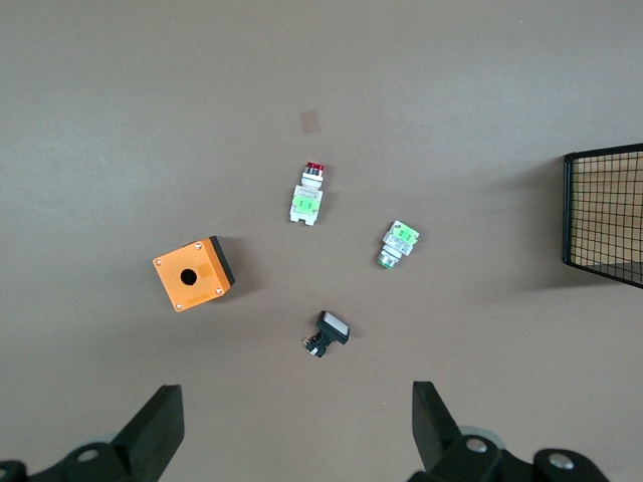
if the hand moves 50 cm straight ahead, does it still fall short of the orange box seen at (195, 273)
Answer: Nope.
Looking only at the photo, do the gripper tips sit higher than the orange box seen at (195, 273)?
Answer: Nope.
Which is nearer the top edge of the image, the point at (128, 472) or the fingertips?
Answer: The fingertips are closer to the top edge than the point at (128, 472).
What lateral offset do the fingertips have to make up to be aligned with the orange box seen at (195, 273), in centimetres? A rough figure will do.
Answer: Probably 16 cm to the left.
